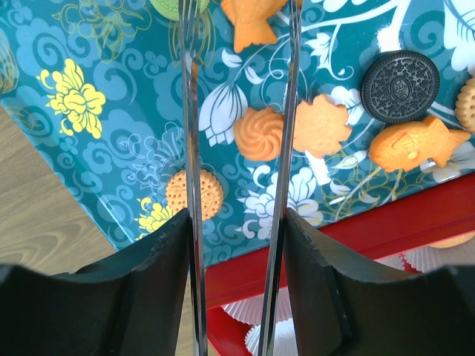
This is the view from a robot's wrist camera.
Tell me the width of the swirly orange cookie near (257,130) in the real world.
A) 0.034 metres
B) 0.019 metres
A) 0.034 metres
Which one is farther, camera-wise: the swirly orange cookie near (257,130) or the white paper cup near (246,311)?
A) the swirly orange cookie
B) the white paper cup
B) the white paper cup
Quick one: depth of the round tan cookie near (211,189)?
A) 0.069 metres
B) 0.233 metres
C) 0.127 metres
B) 0.233 metres
